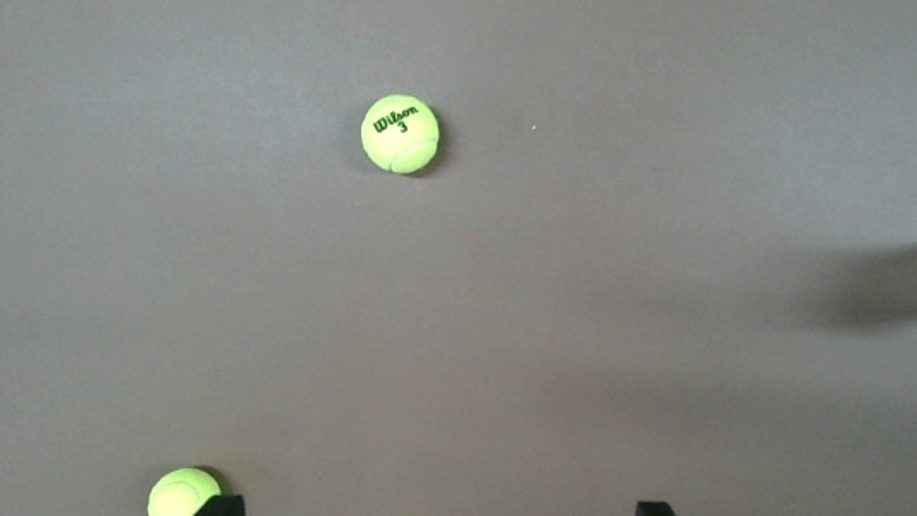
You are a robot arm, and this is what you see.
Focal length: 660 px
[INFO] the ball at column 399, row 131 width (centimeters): 7
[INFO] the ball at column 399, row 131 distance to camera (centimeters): 57
